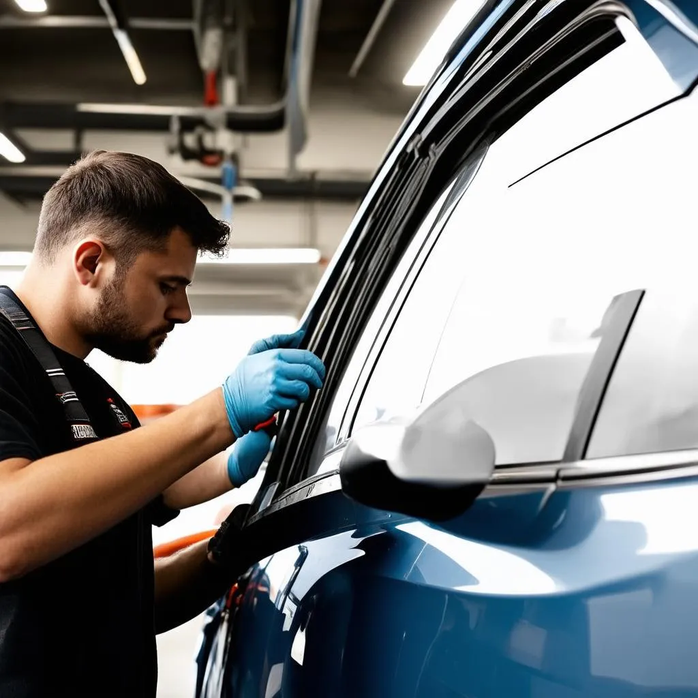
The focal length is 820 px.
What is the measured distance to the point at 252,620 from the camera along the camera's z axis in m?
1.38

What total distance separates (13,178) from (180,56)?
285 centimetres

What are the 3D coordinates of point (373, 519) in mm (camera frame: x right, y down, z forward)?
(27, 188, 910)

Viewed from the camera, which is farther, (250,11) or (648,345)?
(250,11)

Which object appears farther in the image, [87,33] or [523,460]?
[87,33]

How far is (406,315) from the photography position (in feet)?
3.87

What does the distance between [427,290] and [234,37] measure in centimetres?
903

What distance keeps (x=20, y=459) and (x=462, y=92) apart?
31.5 inches

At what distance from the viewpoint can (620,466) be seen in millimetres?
555

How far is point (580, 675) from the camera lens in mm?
538

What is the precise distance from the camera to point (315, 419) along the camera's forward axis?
156 centimetres

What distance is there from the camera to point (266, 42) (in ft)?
32.8

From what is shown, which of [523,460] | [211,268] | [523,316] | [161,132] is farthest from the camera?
[211,268]

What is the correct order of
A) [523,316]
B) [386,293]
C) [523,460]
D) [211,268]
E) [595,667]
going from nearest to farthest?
[595,667], [523,460], [523,316], [386,293], [211,268]

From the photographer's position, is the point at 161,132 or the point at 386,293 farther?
the point at 161,132

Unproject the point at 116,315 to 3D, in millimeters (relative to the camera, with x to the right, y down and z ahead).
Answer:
(-471, -68, 1674)

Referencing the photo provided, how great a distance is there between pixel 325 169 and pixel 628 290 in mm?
11498

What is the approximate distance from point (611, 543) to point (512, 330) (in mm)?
275

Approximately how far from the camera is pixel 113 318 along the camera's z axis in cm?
167

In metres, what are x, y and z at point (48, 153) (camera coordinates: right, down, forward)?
(-3.90, -2.54, 10.71)

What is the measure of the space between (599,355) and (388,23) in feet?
30.2

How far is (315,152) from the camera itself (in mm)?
11664

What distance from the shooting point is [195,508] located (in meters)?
6.76
